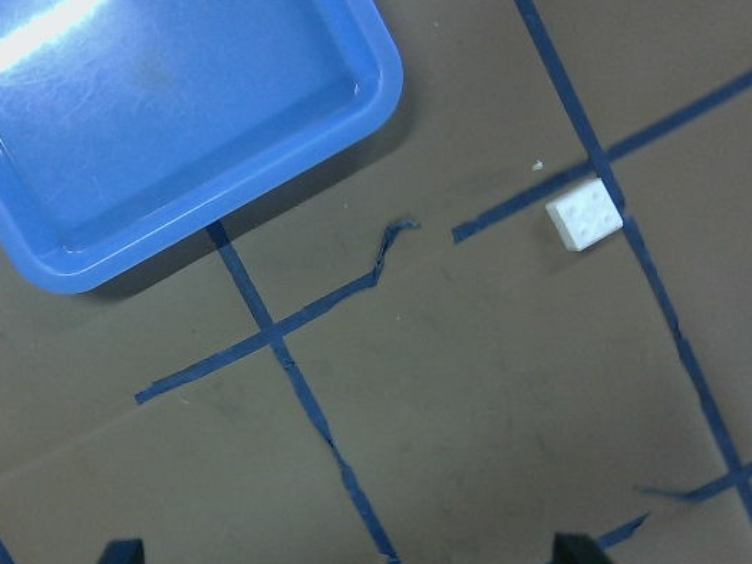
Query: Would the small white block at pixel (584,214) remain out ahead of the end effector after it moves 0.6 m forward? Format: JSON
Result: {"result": false}
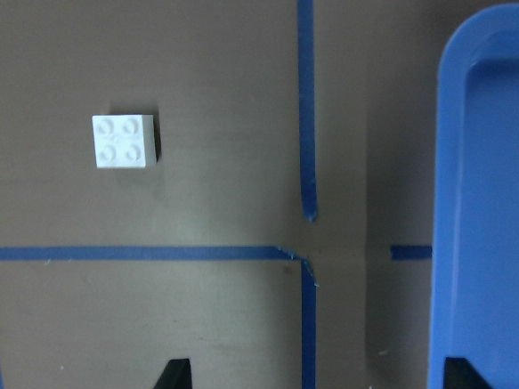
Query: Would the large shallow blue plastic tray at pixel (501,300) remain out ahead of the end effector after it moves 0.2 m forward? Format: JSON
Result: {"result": false}
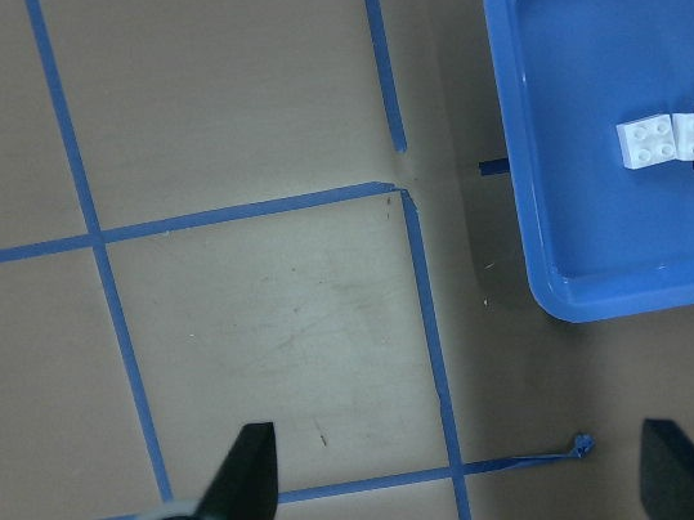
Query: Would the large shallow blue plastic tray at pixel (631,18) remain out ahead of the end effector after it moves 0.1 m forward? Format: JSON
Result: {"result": true}
